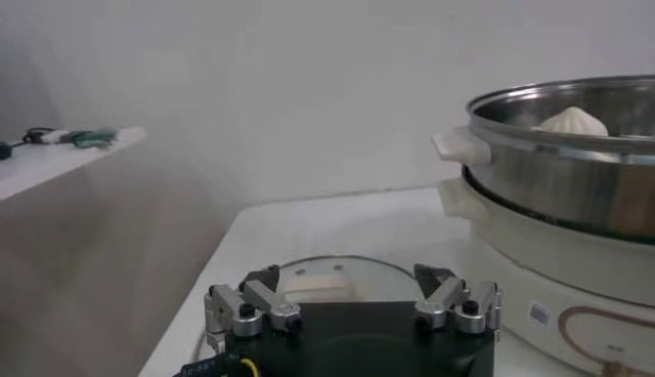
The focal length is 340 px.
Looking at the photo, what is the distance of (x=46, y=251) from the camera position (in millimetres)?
801

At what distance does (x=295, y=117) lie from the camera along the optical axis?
0.665m

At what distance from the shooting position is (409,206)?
640mm

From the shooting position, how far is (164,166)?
0.710m

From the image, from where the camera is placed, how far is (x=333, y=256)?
0.507 m

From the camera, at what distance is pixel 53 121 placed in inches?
26.66

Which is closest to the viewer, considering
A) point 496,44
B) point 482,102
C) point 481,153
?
point 481,153

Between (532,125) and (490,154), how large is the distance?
17.3cm

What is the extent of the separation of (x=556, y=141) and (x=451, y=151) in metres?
0.092

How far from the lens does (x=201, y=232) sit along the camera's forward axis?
77.0 centimetres

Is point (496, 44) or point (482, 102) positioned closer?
point (482, 102)

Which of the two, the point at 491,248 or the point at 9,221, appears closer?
the point at 491,248

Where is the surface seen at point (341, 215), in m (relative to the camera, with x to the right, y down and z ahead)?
(0.020, 0.046, 0.643)

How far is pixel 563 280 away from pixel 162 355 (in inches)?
16.42

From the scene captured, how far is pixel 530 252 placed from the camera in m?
0.291

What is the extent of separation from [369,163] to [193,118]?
36.7 centimetres

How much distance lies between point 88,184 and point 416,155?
710 millimetres

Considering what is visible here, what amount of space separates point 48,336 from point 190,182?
652 millimetres

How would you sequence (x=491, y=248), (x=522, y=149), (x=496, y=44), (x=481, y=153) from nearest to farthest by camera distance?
1. (x=522, y=149)
2. (x=481, y=153)
3. (x=491, y=248)
4. (x=496, y=44)

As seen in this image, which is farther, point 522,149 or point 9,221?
point 9,221

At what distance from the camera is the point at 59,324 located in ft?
2.925

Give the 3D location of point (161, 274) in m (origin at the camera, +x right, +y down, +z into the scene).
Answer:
(-0.415, 0.201, 0.819)

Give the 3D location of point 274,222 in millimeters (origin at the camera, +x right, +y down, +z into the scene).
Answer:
(-107, 59, 645)
